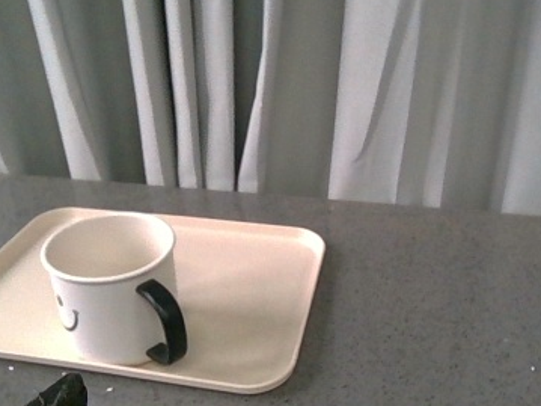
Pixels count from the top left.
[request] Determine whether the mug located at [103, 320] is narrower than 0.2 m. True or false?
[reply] True
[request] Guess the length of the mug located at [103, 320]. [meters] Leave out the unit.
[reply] 0.116
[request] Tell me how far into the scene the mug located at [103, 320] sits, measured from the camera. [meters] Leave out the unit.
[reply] 0.420
